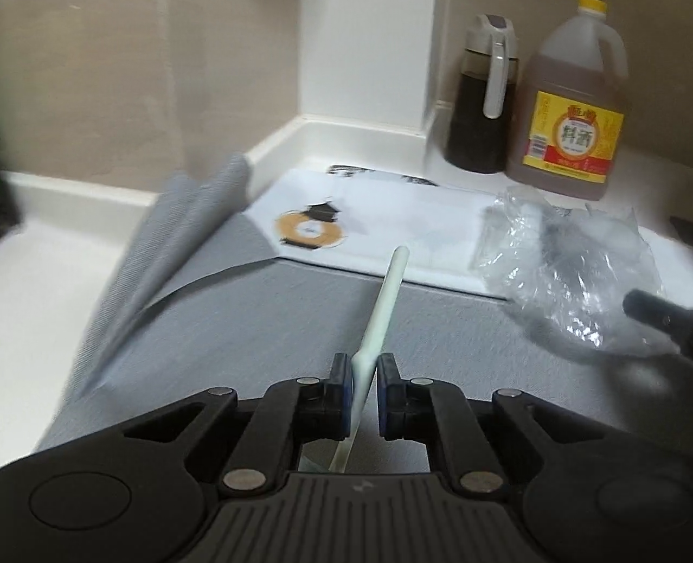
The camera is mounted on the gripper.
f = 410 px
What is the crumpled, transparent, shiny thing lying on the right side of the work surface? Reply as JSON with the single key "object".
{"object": "clear plastic bag"}
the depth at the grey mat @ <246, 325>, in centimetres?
Approx. 26.2 cm
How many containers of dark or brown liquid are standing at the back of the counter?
There are two containers of liquid at the back of the counter.
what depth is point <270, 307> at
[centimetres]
Approx. 27.5 cm
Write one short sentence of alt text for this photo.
A black robotic gripper holds a slender pale green stick above a grey cloth on a kitchen counter.
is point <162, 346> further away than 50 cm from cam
No
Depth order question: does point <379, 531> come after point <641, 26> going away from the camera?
No
